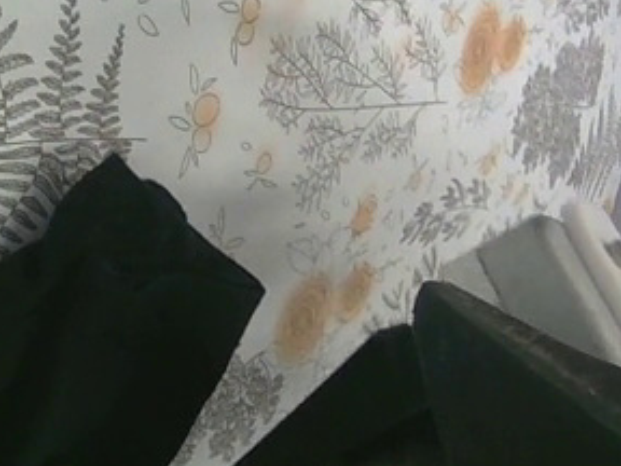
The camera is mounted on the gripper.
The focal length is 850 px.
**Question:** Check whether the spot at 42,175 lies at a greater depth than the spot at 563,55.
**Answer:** No

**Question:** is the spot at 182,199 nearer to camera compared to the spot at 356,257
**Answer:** Yes

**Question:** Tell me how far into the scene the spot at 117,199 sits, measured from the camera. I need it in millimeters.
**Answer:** 230 mm

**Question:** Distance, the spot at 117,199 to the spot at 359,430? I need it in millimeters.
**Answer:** 88 mm

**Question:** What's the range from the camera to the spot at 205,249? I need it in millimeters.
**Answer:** 255 mm

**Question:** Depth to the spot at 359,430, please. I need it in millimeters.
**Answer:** 222 mm

